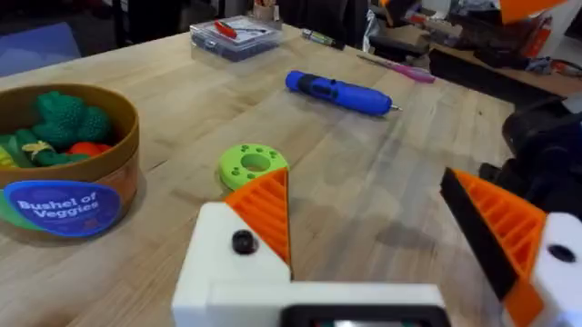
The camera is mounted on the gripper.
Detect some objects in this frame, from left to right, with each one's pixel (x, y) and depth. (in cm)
- blue chair: [54, 44], 139.1 cm
- green toy broccoli: [67, 122], 30.8 cm
- red toy tomato: [91, 149], 31.4 cm
- brown toy vegetable basket: [115, 170], 28.6 cm
- red tool: [223, 28], 72.7 cm
- green plastic ring: [240, 164], 41.0 cm
- clear plastic organizer box: [254, 37], 75.1 cm
- green marker: [307, 34], 94.9 cm
- blue electric screwdriver: [363, 100], 60.6 cm
- pink handled screwdriver: [417, 74], 83.7 cm

